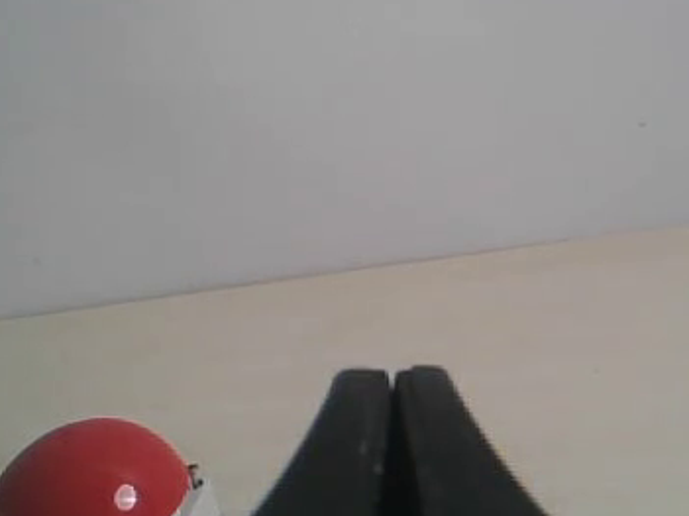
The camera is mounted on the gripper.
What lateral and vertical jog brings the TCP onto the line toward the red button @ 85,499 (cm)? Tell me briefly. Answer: Roughly 12.3 cm left and 19.7 cm down.
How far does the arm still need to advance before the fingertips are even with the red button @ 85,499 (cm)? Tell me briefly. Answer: It's 23.5 cm.
